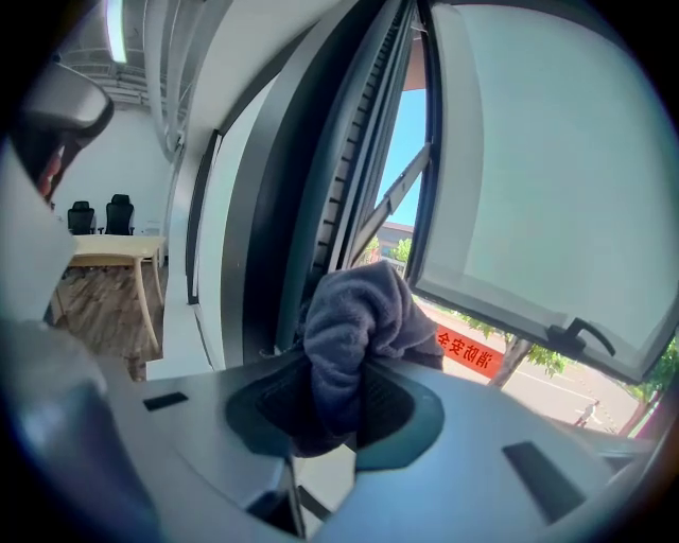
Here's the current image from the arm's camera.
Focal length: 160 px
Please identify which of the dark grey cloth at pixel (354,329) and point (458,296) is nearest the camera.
The nearer one is the dark grey cloth at pixel (354,329).

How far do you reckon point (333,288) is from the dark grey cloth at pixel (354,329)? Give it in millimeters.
Around 26 mm.

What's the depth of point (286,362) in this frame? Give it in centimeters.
Estimated at 7.5 cm.

